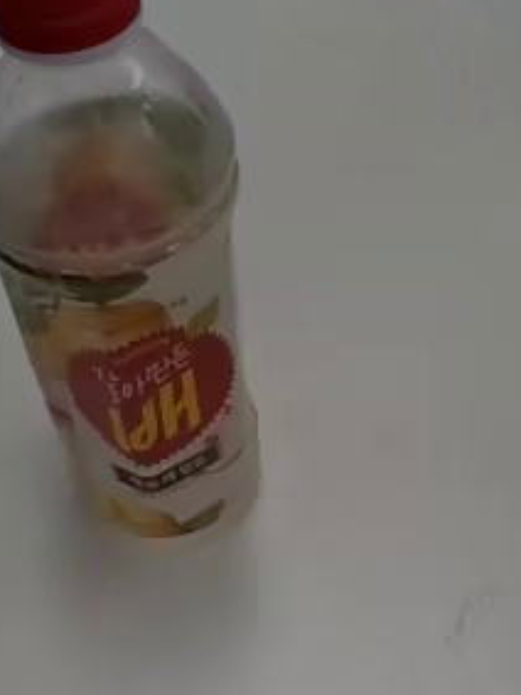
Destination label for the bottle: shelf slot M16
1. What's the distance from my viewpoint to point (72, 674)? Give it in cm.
around 29.8 cm
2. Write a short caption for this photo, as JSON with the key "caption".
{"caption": "A clear plastic drink bottle with Korean writing on its label, standing on a plain pale surface"}
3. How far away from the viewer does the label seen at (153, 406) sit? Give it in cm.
around 26.7 cm
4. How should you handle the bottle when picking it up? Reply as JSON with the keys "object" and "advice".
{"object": "bottle", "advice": "Grip it around the body with gentle, even pressure so the plastic is not crushed, and keep it upright while lifting."}
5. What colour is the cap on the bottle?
The cap is red.
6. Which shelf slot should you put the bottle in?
The bottle should go in shelf slot M16.
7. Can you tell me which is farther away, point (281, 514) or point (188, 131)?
point (281, 514)
